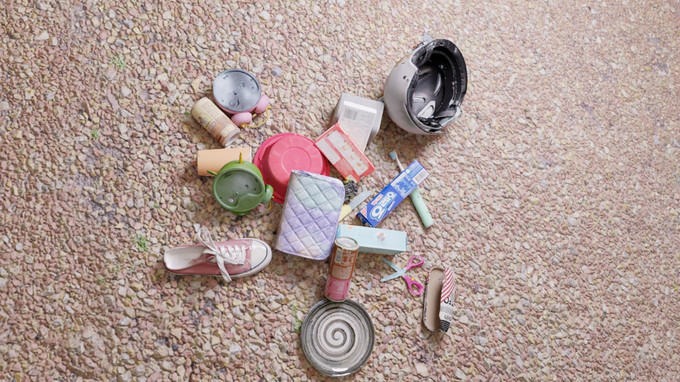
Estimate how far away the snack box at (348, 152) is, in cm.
120.9
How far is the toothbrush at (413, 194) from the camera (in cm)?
128.2
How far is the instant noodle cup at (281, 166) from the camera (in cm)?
119.4
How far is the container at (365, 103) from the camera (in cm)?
126.1
